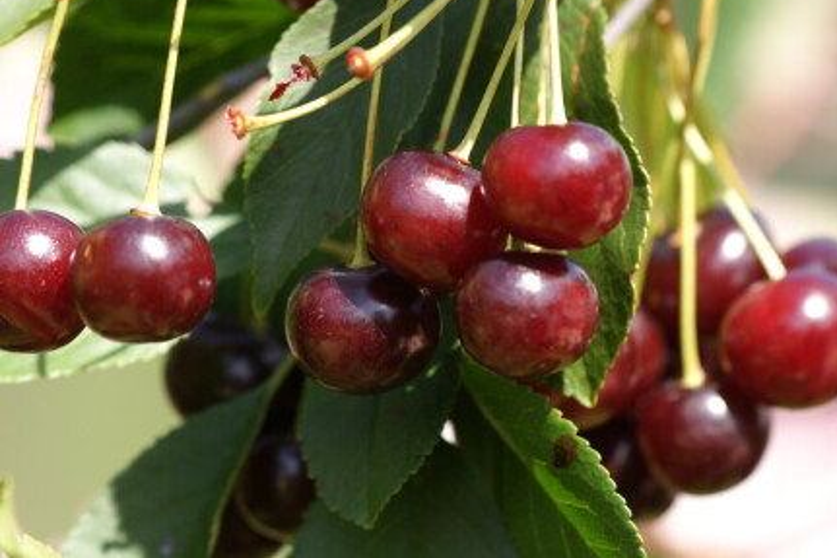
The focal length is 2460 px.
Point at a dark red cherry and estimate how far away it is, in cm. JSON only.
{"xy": [362, 329], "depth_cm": 32.2}
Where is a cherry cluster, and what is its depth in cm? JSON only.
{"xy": [468, 259], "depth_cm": 32.3}
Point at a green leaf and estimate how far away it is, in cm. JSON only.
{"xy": [331, 135], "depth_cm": 35.3}
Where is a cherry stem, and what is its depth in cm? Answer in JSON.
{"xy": [53, 34], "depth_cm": 32.6}
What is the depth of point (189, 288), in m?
0.313
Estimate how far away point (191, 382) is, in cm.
41.7
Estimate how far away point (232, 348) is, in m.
0.414
